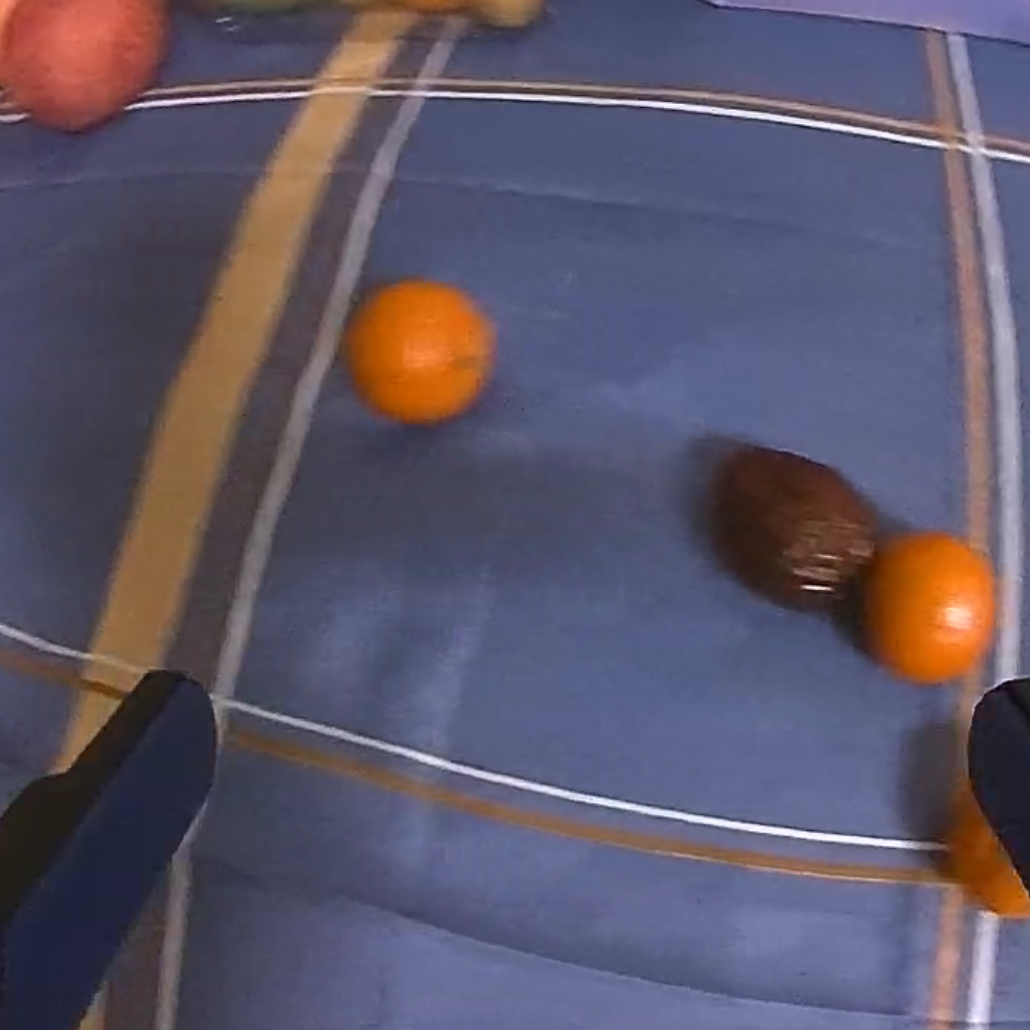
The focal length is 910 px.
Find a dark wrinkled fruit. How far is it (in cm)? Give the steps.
Location: (787, 522)
Opposite edges: (713, 490), (864, 566)
Apparent span = √((864 − 713)² + (566 − 490)²) = 169 px
Physical span ≈ 4.1 cm
Depth = focal length × physical span ÷ apparent span = 910 × 4.1 ÷ 169 = 22.1 cm
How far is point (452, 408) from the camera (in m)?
0.24
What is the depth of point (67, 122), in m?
0.32
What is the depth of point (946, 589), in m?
0.19
